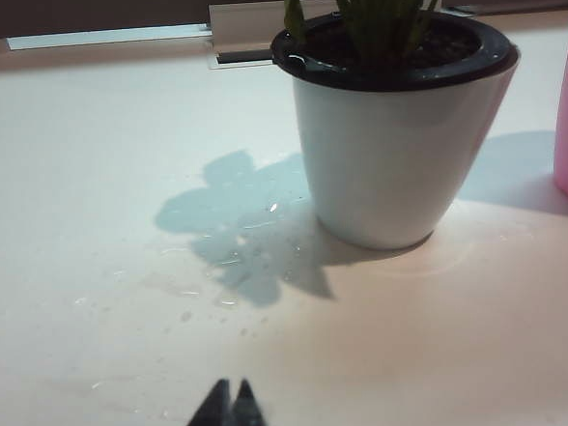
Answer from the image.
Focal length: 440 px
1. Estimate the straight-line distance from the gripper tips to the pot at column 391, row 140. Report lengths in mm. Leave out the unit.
172
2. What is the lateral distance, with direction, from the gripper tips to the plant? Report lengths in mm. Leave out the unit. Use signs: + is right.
64
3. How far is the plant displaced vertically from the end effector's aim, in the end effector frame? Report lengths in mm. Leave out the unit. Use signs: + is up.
60
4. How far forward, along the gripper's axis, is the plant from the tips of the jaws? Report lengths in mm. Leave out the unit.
188
